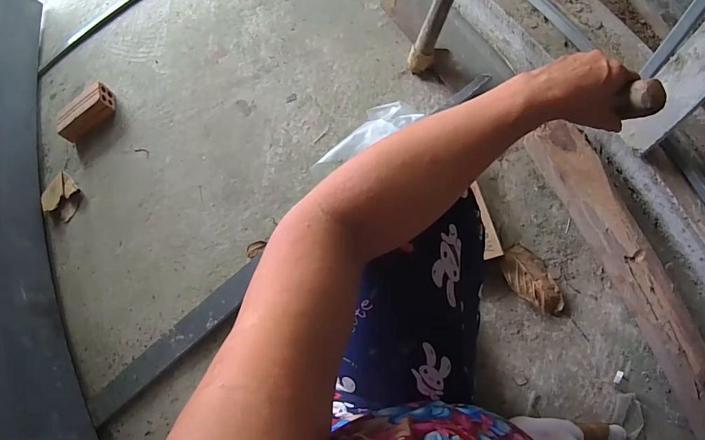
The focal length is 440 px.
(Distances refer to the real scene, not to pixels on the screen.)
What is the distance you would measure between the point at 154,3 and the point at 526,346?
1.234 meters

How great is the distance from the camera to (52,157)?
3.135 ft

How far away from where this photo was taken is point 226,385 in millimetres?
207

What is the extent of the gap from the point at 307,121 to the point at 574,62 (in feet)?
1.898

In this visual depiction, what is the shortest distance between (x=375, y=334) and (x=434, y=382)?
0.267 feet

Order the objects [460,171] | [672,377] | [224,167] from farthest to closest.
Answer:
1. [224,167]
2. [672,377]
3. [460,171]

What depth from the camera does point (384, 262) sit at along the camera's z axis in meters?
0.373

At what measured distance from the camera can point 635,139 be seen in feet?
1.818

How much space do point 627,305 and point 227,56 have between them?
95.9cm

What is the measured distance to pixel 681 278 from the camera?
603mm

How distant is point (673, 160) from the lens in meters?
0.556

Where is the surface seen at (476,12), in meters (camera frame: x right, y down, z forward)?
(0.244, -0.417, 0.774)

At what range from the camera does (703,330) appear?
0.547 metres

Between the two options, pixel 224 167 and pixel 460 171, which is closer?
pixel 460 171

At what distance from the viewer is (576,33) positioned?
63.2 cm

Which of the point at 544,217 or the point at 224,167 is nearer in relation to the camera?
the point at 544,217

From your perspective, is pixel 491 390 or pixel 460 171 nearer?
pixel 460 171

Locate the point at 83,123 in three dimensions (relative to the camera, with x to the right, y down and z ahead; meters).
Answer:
(-0.669, -0.233, 0.906)

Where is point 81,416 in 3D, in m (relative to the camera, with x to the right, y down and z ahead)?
(-0.557, 0.399, 0.690)

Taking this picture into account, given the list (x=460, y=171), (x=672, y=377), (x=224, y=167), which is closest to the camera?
(x=460, y=171)

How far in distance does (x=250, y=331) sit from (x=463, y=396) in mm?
284

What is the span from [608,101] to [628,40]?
449mm

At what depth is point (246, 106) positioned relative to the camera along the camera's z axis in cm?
86.9
